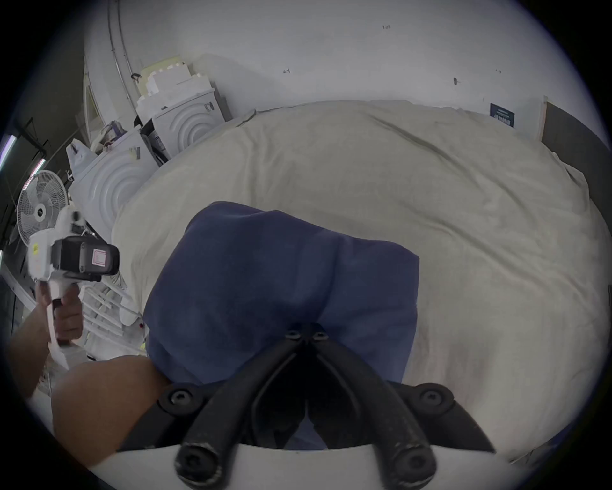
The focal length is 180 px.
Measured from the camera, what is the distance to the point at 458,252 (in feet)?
0.45

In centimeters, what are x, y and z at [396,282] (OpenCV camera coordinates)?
(6.6, 2.7, 12.0)

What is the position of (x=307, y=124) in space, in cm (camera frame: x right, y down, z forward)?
(0.5, -35.6, 45.9)

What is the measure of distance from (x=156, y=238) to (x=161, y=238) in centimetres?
2.0

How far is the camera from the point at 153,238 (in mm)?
285

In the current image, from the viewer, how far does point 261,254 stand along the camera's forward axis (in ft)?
0.44

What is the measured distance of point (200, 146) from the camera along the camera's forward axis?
2.240 feet

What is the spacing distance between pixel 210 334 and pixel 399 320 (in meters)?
0.13

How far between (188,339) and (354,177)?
0.26 meters

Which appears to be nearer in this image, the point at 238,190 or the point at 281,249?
the point at 281,249

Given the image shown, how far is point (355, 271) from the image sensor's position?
0.414 ft

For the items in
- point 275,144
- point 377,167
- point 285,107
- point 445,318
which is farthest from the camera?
point 285,107

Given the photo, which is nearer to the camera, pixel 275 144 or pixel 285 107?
pixel 275 144

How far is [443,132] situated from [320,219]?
0.41 metres

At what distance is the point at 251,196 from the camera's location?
259 mm

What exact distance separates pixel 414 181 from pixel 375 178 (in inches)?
2.19

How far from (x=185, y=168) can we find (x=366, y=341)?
69.0 centimetres

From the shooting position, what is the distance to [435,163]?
8.87 inches

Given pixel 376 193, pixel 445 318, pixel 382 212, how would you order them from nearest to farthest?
pixel 445 318 → pixel 382 212 → pixel 376 193

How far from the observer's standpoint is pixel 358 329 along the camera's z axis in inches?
4.29

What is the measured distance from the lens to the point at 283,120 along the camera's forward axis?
0.57m

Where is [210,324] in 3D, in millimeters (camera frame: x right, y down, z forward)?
(-69, 58, 112)

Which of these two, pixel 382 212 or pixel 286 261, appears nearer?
pixel 286 261
